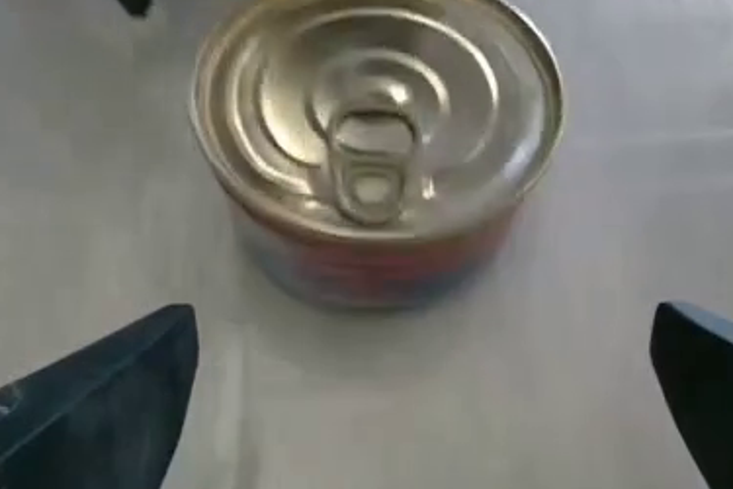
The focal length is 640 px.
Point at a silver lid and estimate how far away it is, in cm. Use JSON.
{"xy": [376, 94], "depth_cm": 14.6}
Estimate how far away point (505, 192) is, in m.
0.14
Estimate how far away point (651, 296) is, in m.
0.17
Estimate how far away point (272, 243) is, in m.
0.15
